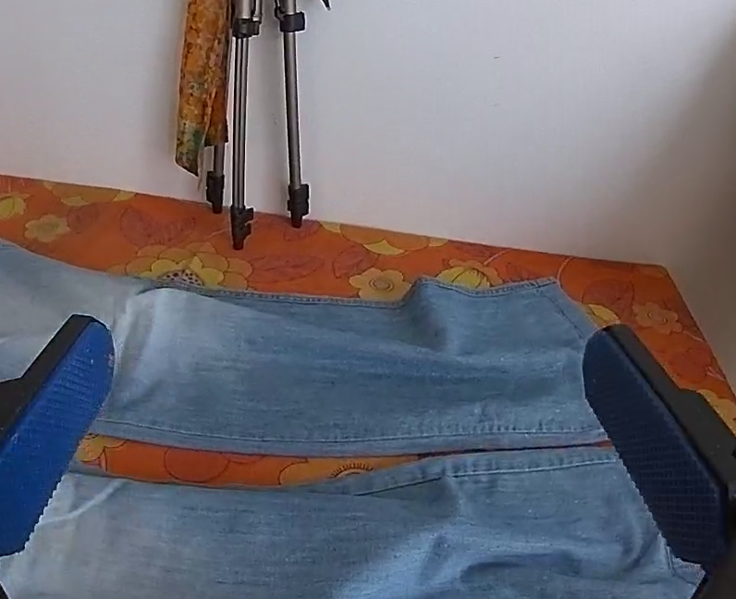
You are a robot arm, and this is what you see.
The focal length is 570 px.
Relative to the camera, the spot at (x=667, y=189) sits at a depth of 639 mm.
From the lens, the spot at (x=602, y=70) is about 561 mm away.
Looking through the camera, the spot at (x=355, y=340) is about 563 mm away.
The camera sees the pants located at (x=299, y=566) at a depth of 344 mm.
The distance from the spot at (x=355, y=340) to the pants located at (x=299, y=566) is 260 mm.
